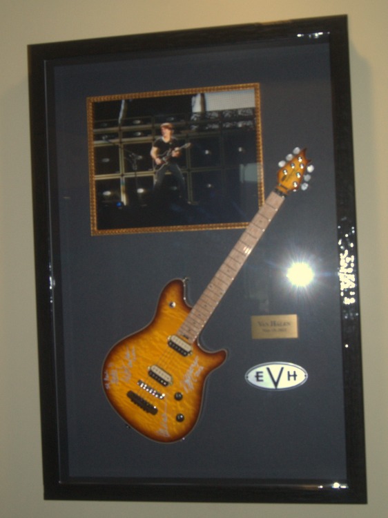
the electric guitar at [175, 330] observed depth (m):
2.6
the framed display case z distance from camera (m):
2.6
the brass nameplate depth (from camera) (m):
2.6
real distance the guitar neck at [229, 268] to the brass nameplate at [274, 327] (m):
0.2
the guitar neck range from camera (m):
2.6
